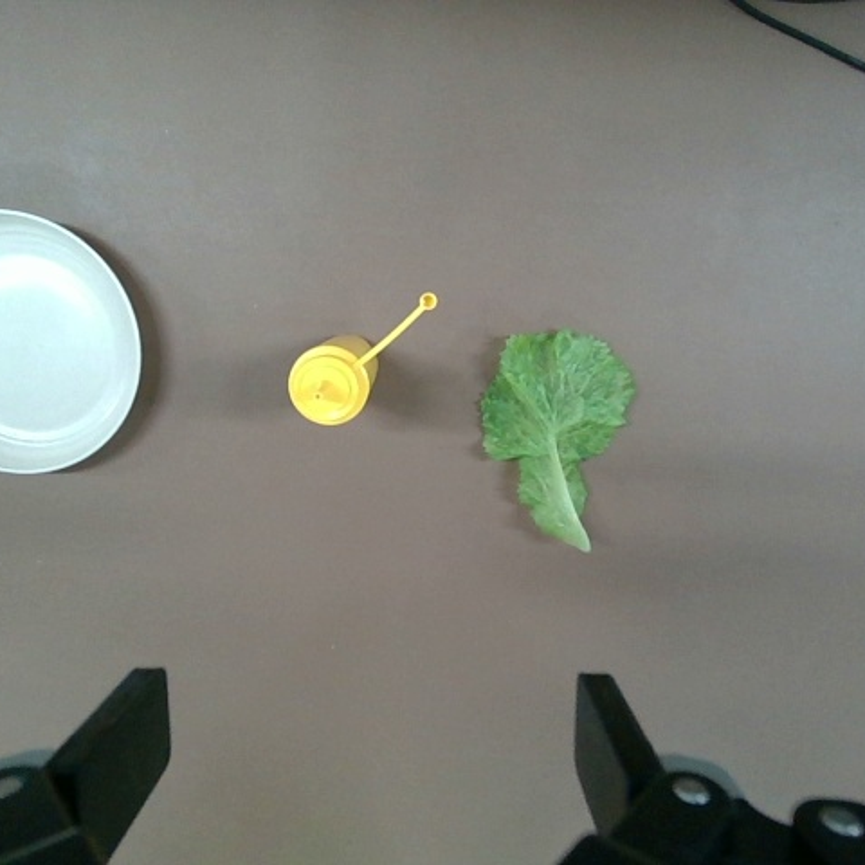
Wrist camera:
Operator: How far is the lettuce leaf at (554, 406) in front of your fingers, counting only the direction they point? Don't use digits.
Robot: thirty-eight centimetres
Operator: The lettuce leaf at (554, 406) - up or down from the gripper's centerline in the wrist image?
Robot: up
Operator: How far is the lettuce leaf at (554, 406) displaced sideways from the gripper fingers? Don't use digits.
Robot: right eleven centimetres
